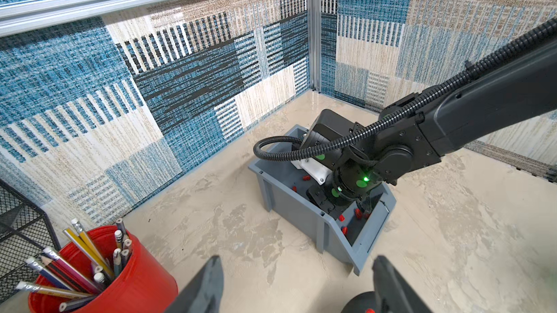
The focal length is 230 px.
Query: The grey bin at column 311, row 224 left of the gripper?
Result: no
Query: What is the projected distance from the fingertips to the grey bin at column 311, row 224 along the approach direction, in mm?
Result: 236 mm
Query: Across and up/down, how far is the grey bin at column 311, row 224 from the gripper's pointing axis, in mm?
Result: 21 mm right / 223 mm down
